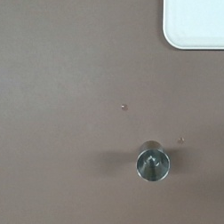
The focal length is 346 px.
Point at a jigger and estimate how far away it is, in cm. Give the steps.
Location: (153, 163)
Edge pixels: (145, 180), (161, 148)
Size in the image = √((161 - 145)² + (180 - 148)²) = 36 px
Physical size ≈ 5.3 cm
Distance from the camera = focal length × physical size / size in the image = 346 × 5.3 / 36 = 50.9 cm
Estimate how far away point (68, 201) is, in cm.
61.7
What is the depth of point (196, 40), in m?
0.56
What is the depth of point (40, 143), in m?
0.60
